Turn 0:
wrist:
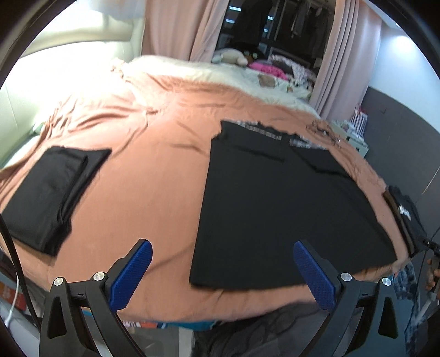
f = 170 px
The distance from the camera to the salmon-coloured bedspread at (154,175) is 303 mm.
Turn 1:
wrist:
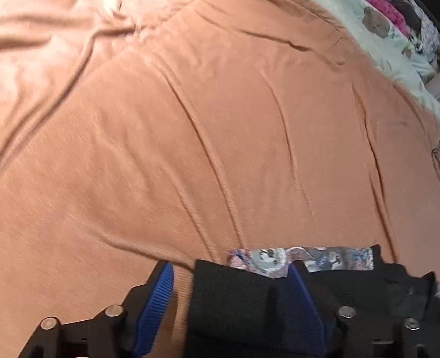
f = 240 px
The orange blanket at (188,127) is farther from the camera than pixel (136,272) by 82 mm.
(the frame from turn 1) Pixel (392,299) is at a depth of 184 mm.
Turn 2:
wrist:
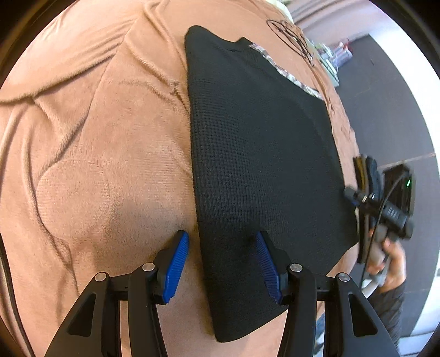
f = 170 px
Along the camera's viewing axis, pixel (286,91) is 219 mm out.
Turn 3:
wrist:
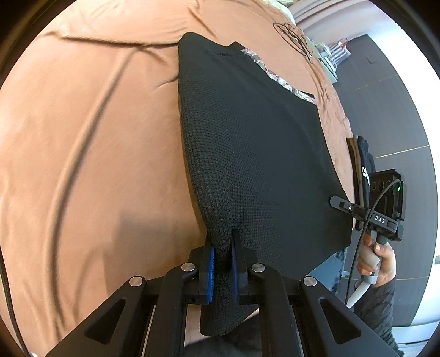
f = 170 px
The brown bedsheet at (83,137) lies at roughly 88 mm from the camera.
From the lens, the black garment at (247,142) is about 161 mm away.
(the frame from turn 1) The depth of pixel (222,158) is 217 mm.
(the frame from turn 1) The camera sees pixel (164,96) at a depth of 235 mm.
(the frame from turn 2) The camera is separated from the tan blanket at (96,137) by 86 mm.
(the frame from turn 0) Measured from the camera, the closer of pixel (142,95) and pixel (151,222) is pixel (151,222).
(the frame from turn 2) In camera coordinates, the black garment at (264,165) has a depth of 151 mm.
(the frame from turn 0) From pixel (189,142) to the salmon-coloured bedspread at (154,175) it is 187 mm.
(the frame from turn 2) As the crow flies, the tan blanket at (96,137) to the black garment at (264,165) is 139 mm.
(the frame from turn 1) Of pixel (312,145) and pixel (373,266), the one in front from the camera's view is pixel (373,266).
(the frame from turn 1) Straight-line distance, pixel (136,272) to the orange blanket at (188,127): 140 mm.
